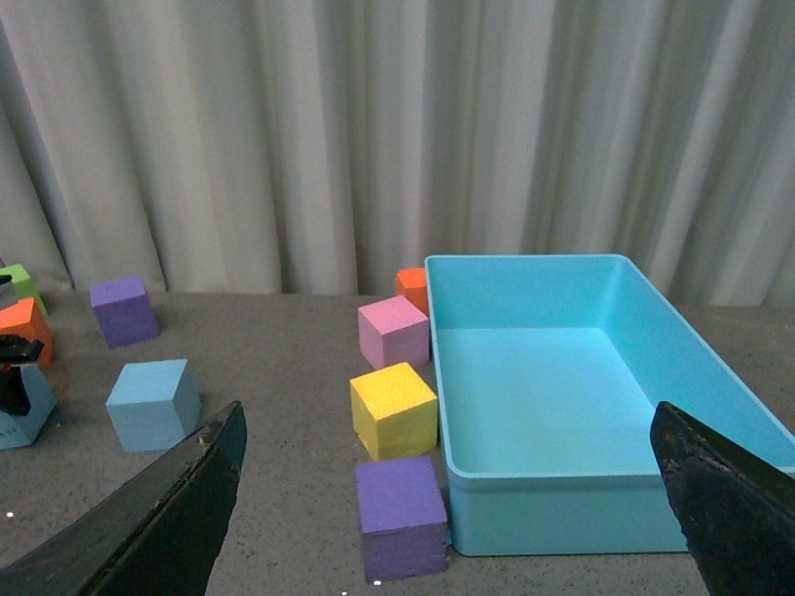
Ignore everything else; how wide is the smooth block at pixel (153, 404) (millimeters)? A rough figure will do. 83mm, roughly.
Find the depth of the smooth block at pixel (153, 404). [millimeters] A rough figure will do. Close to 431mm.
